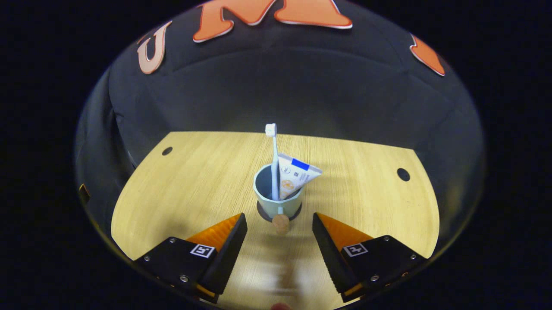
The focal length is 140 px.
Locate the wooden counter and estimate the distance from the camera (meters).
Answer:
(181, 185), 0.281 meters

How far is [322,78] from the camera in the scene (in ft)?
0.81

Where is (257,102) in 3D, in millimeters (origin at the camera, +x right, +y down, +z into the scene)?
(-52, -171, 343)

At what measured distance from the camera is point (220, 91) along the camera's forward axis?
1.052ft

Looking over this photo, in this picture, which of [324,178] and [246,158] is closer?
[324,178]

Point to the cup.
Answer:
[277, 198]

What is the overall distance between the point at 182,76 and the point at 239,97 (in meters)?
0.21

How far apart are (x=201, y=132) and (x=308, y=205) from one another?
1.570 ft

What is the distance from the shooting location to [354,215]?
0.716 feet

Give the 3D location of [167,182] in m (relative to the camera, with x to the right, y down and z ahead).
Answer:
(-0.296, 0.075, 0.284)

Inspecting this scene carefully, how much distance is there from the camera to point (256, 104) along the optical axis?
35.0 cm

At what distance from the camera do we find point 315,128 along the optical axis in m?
0.39

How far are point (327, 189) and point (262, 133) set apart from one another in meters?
0.28

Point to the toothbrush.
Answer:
(274,161)

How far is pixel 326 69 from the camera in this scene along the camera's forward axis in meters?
0.22

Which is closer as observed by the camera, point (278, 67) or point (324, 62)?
point (324, 62)

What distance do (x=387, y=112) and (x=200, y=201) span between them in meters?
0.52

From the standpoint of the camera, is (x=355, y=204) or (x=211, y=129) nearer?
(x=355, y=204)

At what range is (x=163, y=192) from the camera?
10.16 inches

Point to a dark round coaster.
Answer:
(263,215)

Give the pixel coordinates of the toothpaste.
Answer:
(293, 177)

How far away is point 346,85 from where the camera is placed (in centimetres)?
24.6
